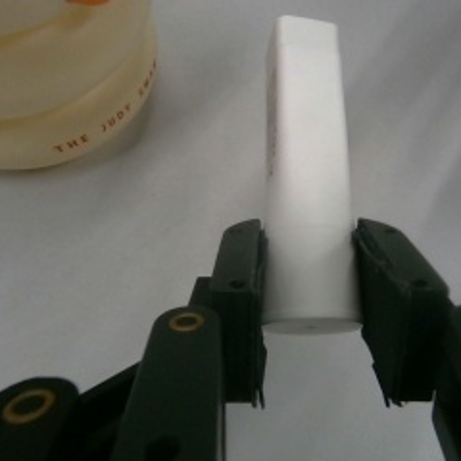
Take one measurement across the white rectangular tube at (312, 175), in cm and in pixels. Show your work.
Real span ≈ 1.8 cm
Edge pixels: (267, 175), (348, 175)
Apparent span = 348 - 267 = 81 px
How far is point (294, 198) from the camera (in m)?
0.09
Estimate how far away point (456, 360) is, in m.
0.07
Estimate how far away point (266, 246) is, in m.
0.09
